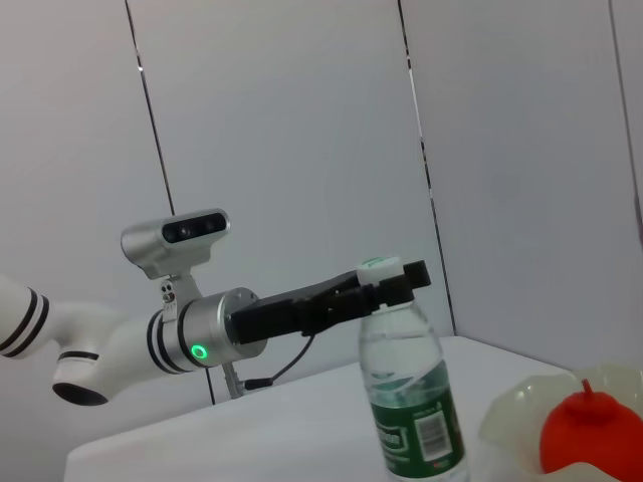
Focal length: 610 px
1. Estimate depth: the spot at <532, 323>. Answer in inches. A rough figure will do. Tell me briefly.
In this image, the depth of the spot at <532, 323> is roughly 32 inches.
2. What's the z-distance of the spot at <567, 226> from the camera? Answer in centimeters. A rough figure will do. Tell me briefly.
The distance between the lens and the spot at <567, 226> is 70 centimeters.
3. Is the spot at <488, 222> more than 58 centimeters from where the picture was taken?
Yes.
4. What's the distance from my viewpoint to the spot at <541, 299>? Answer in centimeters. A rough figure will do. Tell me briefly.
Measured from the camera, the spot at <541, 299> is 78 centimeters away.
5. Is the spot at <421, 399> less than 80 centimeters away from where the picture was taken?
Yes.
